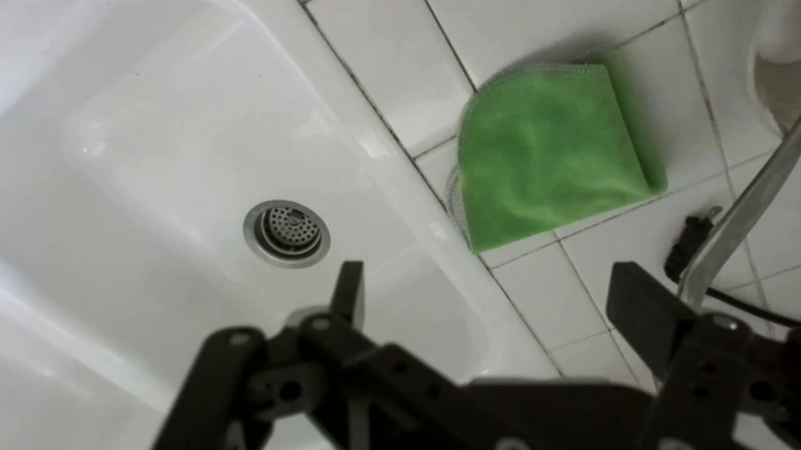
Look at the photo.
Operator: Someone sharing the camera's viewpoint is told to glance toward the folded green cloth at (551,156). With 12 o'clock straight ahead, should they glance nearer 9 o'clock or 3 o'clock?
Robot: 3 o'clock
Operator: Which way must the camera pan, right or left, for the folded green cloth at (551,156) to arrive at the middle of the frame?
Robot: right
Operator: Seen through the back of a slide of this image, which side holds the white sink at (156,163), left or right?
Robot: right
